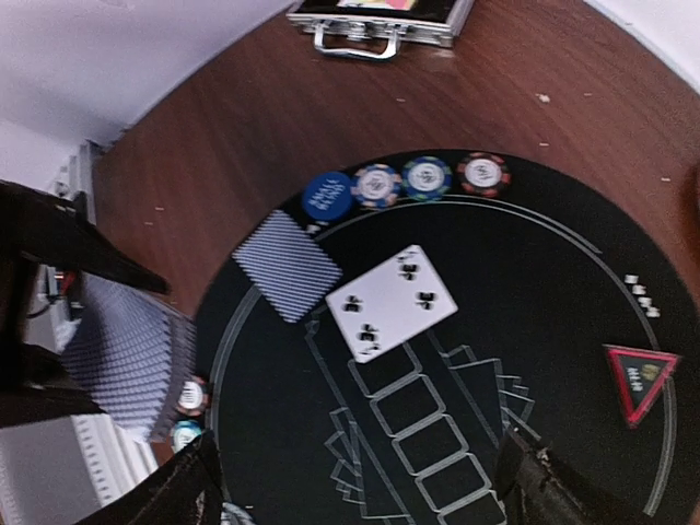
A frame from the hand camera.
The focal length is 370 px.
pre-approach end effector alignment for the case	7.7 centimetres right, 18.1 centimetres up.
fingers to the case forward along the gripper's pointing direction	33.0 centimetres.
